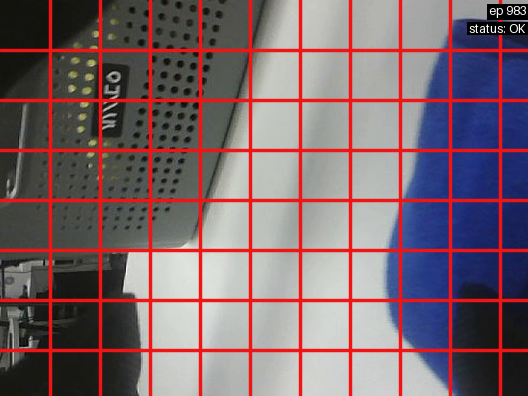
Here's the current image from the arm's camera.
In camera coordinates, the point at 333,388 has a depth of 13 in.
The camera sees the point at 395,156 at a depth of 11 in.
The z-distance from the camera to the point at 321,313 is 13 in.
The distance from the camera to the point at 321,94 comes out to 13 in.
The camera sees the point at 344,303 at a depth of 12 in.
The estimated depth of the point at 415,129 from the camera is 11 in.
